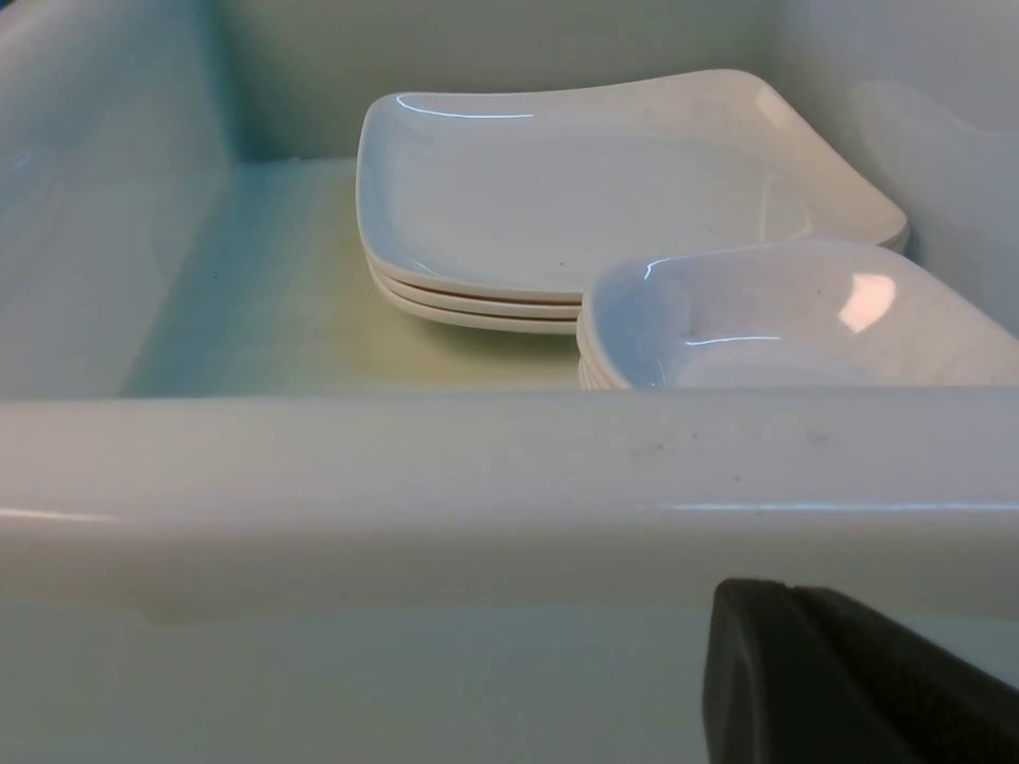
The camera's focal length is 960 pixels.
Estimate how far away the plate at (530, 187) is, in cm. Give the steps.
Real size: about 23.3 cm
Opposite edges: (358, 207), (853, 170)
Size in pixels = sqrt((853 - 358)^2 + (207 - 170)^2) = 496 px
Distance = focal length * real size / size in pixels = 960 * 23.3 / 496 = 45.1 cm
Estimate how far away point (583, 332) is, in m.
0.306
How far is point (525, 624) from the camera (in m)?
0.134
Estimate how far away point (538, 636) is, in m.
0.136
